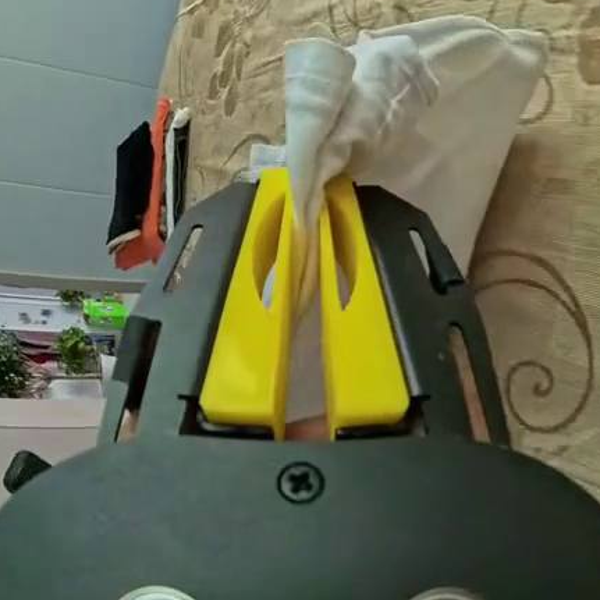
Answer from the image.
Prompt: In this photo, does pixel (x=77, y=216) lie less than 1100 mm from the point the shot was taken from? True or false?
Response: false

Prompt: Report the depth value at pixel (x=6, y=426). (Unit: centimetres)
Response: around 238.5 cm

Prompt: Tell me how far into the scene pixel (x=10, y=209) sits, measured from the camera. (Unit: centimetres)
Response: around 196.6 cm

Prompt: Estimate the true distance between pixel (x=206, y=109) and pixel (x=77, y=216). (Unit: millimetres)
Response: around 1617 mm

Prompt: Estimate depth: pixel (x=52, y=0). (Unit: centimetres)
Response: around 156.6 cm

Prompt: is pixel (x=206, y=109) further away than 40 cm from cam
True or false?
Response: true

